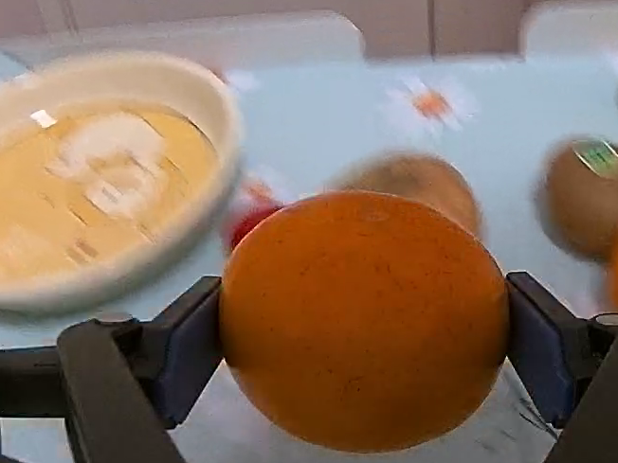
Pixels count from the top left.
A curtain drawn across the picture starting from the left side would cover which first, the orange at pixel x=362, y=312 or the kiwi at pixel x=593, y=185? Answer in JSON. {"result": "the orange"}
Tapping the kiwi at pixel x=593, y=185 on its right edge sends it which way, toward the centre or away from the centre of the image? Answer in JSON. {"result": "toward the centre"}
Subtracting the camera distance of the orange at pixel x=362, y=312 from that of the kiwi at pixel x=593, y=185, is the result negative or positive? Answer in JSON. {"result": "positive"}
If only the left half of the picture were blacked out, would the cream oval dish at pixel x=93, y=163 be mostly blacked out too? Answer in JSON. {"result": "yes"}
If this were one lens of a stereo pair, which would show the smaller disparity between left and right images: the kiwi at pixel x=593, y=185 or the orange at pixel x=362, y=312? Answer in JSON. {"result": "the kiwi"}
